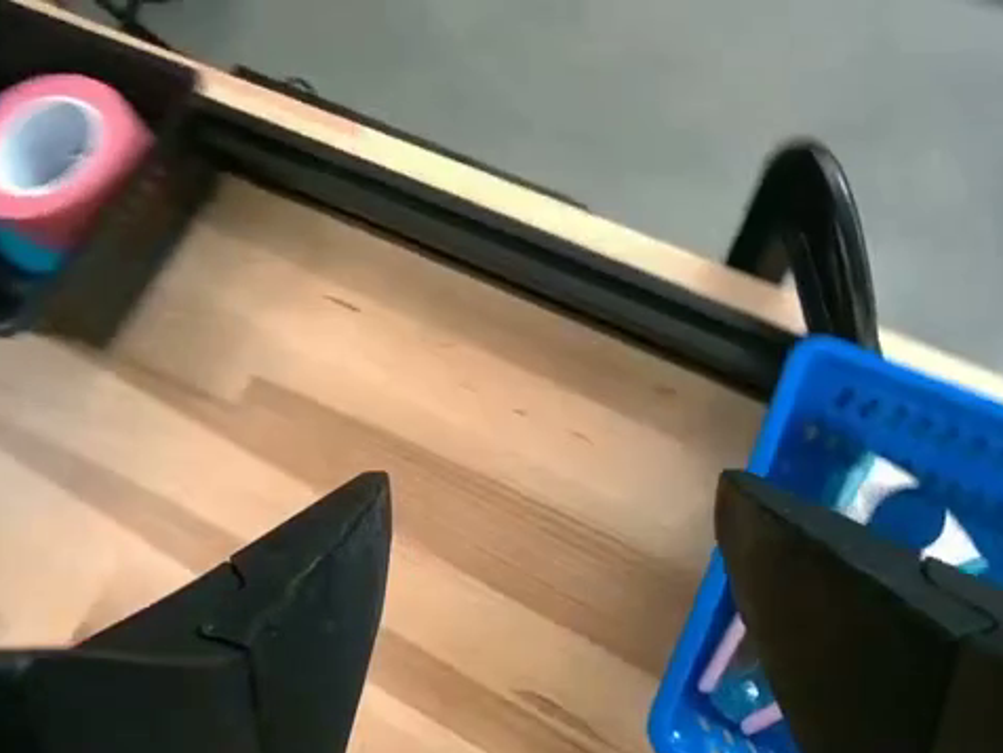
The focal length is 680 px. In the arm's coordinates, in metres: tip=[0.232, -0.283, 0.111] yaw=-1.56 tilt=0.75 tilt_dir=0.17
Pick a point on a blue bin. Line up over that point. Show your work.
Blue bin: pixel (930, 475)
Spot straight below the gripper: (584, 575)
Gap right in the image ~ 0.103 m
Gap up in the image ~ 0.026 m
Image right, in the arm's axes = (cos(yaw), sin(yaw)) = (cos(-1.56), sin(-1.56)) = (0.011, -1.000)
Image up, in the arm's axes = (-sin(yaw), cos(yaw)) = (1.000, 0.011)
Move = gap right * image right + gap up * image up = 0.103 * (0.011, -1.000) + 0.026 * (1.000, 0.011) = (0.027, -0.103) m
Target = tip + move = (0.232, -0.283) + (0.027, -0.103) = (0.259, -0.386) m
Length of the move = sqrt(0.027**2 + (-0.103)**2) = 0.106 m
Lined up already (within 0.02 m)? 0.106 >= 0.02, so no
